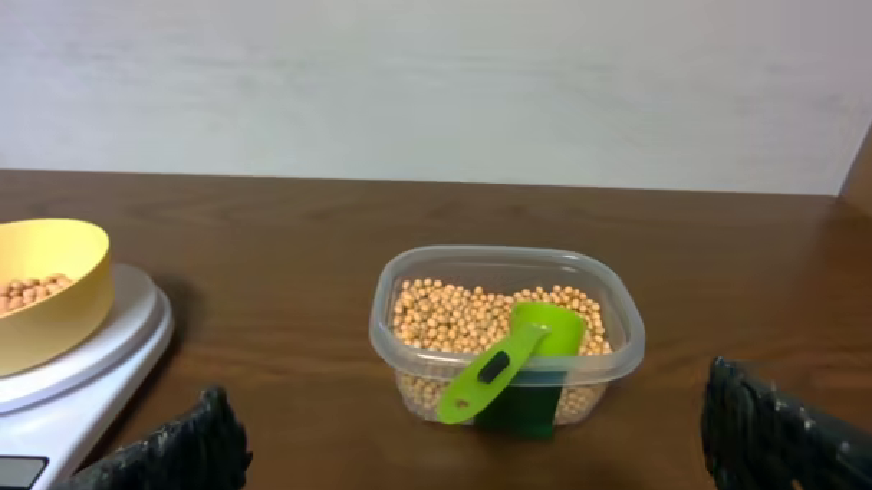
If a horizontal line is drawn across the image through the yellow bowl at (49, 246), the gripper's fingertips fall below it.
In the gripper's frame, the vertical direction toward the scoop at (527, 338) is down.
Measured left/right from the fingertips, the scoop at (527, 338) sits 38 millimeters to the right.
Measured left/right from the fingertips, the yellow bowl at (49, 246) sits 284 millimeters to the left.
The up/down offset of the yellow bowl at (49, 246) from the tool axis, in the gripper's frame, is 56 millimeters down.
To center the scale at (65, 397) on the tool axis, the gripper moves 229 millimeters to the left and 116 millimeters down.
